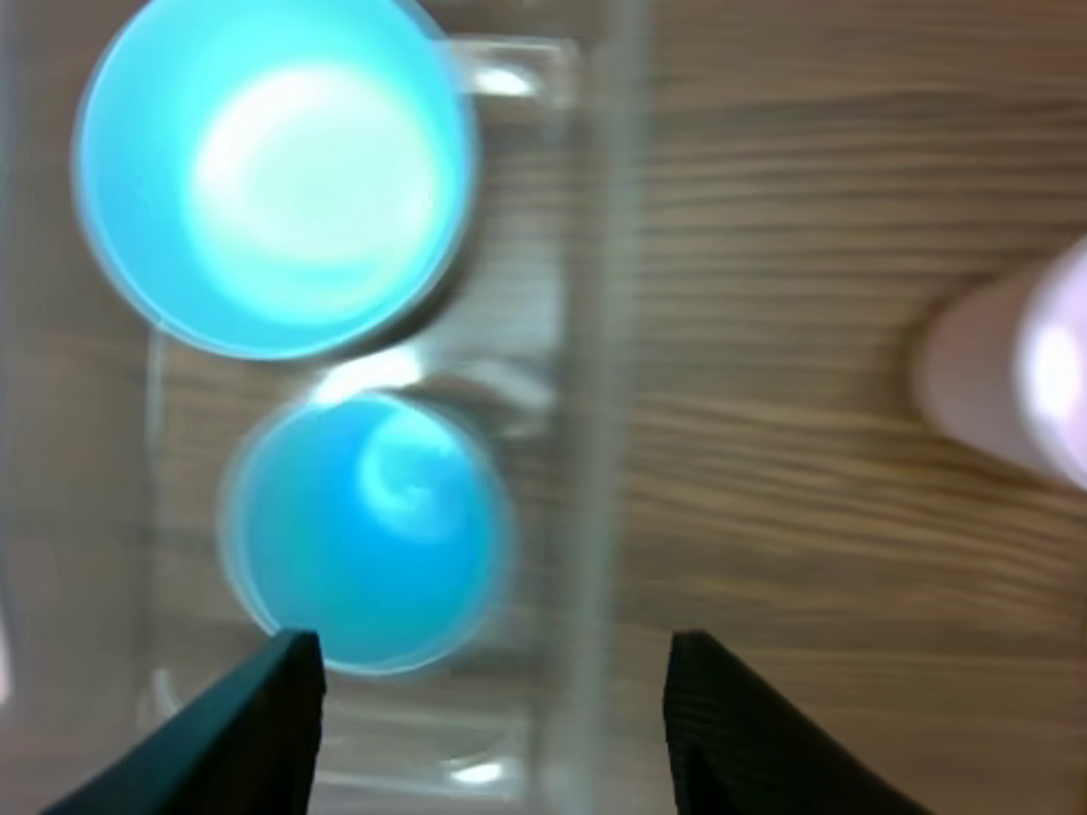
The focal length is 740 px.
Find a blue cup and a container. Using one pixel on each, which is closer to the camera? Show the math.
Blue cup: at (277, 127), depth ≈ 26.3 cm
Container: at (75, 621), depth ≈ 29.8 cm
Comparison: 26.3 < 29.8
Answer: blue cup
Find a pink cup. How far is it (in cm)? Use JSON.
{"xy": [1063, 370], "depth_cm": 24.8}
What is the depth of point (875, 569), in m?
0.27
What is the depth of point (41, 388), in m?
0.30
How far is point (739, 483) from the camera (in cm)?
27.4
